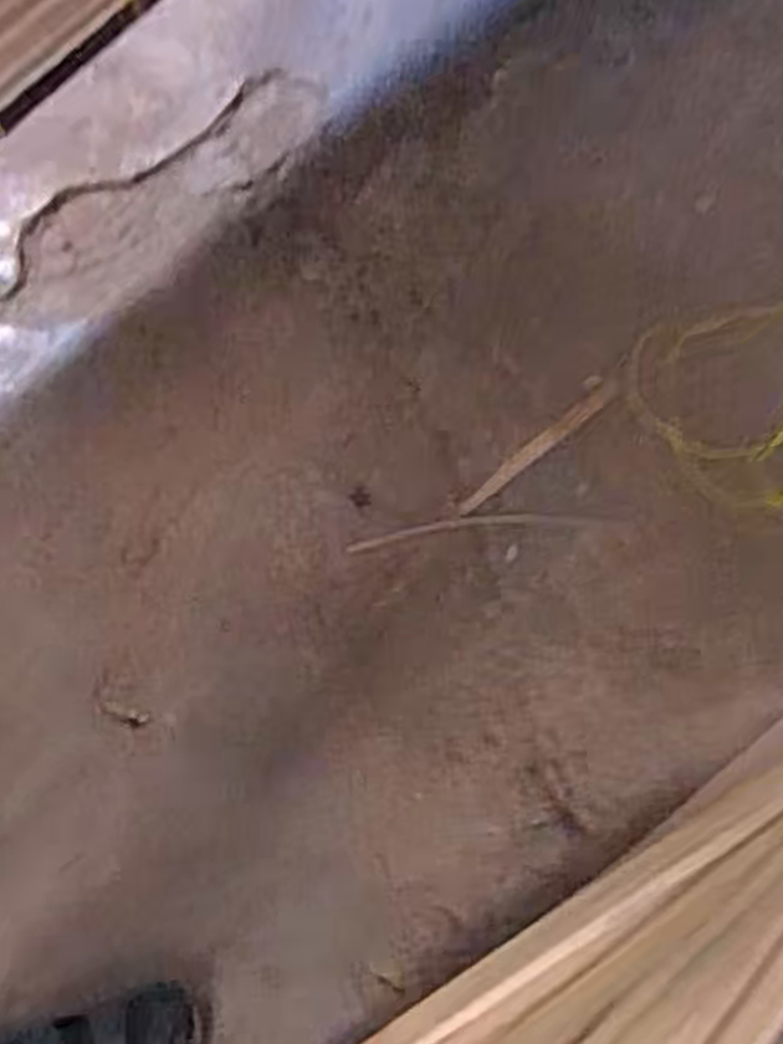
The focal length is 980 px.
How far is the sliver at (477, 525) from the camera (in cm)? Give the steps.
Edges: (345, 549), (615, 516)
True size ≈ 27.6 cm
Size in pixels = sqrt((615 - 345)^2 + (549 - 516)^2) = 272 px
Distance = focal length * true size / size in pixels = 980 * 27.6 / 272 = 99.4 cm
